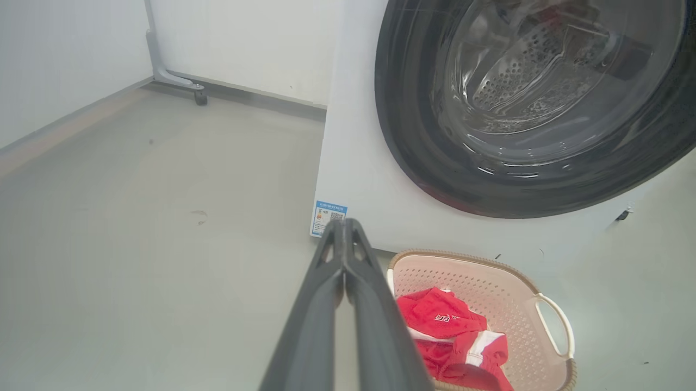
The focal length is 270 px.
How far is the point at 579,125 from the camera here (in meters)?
0.41

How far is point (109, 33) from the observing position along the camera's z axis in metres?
0.87

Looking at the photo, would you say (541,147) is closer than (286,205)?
Yes

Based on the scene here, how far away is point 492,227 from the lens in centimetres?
57.5

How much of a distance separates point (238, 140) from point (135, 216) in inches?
17.59

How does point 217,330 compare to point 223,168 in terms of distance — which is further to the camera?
point 223,168

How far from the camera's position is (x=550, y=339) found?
44.6cm

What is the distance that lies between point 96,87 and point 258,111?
562 millimetres

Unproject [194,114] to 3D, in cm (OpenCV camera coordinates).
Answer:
(-62.2, -38.4, 106.5)

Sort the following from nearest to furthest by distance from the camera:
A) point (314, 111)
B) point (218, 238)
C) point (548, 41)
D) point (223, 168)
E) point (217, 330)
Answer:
point (548, 41), point (217, 330), point (218, 238), point (223, 168), point (314, 111)

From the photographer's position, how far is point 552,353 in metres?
0.43

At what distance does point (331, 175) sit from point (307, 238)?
23.3cm

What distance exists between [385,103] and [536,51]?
226 mm

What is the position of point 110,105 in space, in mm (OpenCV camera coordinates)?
(-919, -400, 987)

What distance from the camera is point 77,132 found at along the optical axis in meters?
0.84

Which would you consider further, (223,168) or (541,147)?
(223,168)

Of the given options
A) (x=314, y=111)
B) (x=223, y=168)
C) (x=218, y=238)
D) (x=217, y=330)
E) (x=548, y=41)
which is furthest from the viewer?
(x=314, y=111)

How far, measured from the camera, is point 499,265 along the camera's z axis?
529 mm

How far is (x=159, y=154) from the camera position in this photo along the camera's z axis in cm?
84.0

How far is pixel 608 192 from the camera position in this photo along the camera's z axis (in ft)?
1.41

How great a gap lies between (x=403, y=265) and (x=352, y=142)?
25.3 cm

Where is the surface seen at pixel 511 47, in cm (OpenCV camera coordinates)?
(23.0, -23.0, 36.9)

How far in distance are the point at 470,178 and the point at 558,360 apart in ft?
1.07
